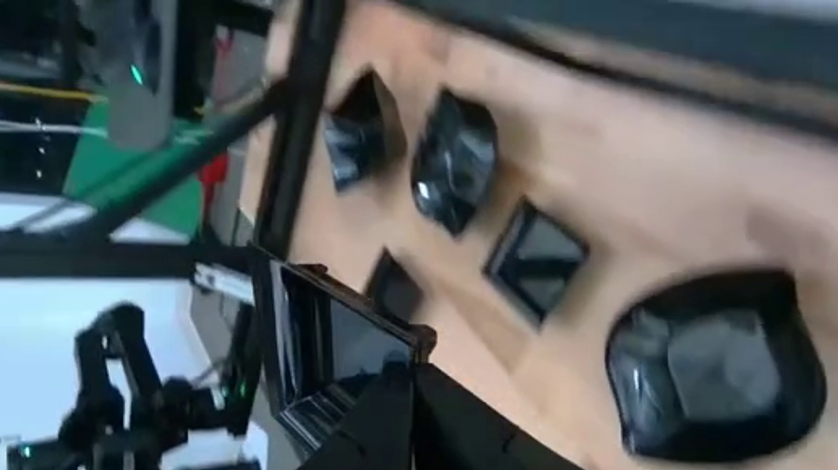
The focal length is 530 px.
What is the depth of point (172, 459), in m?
0.59
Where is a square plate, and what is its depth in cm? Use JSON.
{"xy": [323, 360], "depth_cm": 13.9}
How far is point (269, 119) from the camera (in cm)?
56.8
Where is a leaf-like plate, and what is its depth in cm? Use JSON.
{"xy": [717, 373], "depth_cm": 23.1}
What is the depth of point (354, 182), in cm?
47.5
